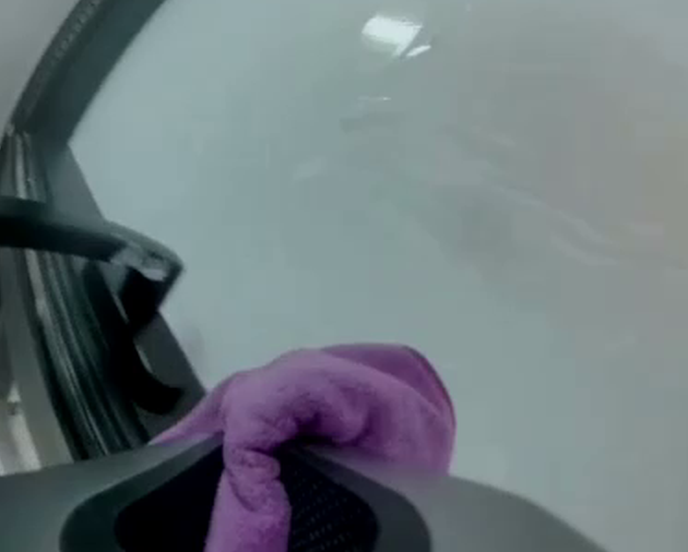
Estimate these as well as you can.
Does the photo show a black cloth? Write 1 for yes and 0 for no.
0

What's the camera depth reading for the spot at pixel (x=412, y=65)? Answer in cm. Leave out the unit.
16.0

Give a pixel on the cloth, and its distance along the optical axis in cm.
(x=310, y=412), 8.6 cm

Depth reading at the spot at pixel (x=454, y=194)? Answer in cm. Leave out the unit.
14.7

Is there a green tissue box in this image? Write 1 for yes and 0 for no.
0

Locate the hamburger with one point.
not visible

